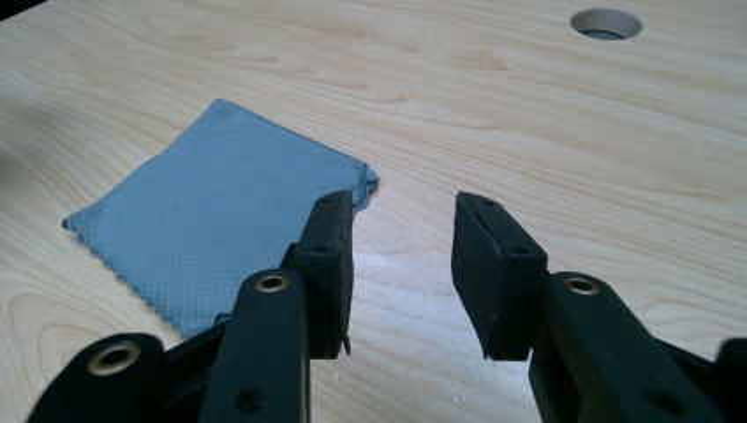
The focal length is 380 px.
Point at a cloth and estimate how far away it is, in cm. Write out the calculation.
Position in the image: (219, 219)
Opposite edges: (125, 283), (308, 139)
Span in pixels = √((308 - 125)² + (283 - 139)²) = 233 px
Real span ≈ 12.2 cm
Distance from the camera = focal length · real span / span in pixels = 380 · 12.2 / 233 = 19.9 cm
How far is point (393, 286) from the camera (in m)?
0.174
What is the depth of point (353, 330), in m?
0.163
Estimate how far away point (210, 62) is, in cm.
31.4
